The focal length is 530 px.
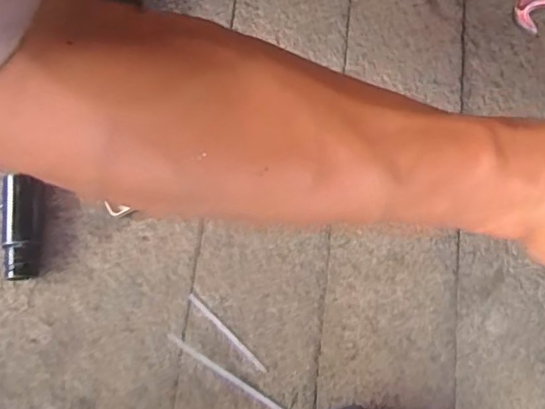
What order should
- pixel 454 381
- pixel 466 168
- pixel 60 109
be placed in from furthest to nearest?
pixel 454 381
pixel 466 168
pixel 60 109

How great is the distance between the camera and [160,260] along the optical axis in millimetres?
407

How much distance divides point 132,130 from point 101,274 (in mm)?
255

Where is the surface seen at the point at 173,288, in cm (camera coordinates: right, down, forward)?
(-7.3, 6.3, 40.1)

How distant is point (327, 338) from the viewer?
38.9cm

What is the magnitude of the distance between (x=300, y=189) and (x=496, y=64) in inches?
12.60

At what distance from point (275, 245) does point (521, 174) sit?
0.226m

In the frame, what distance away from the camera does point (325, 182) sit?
202mm

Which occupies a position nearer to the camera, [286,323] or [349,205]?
[349,205]

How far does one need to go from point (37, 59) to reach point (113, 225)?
25.5 centimetres

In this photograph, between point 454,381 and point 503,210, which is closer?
point 503,210

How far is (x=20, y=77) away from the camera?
170 millimetres

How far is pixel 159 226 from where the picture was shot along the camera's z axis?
16.29 inches

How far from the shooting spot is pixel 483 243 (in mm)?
404

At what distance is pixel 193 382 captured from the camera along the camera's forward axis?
0.384 m

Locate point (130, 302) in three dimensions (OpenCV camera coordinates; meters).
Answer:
(-0.104, 0.072, 0.400)

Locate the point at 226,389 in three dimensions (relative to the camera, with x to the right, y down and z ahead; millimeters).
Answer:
(-32, 132, 383)

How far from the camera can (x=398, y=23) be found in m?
0.450

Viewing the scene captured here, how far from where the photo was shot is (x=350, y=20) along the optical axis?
1.472ft

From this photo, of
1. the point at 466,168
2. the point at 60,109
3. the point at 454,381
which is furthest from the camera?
the point at 454,381

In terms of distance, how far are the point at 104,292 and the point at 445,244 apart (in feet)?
0.856

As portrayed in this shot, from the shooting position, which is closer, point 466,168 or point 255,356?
point 466,168

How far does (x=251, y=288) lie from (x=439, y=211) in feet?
0.698
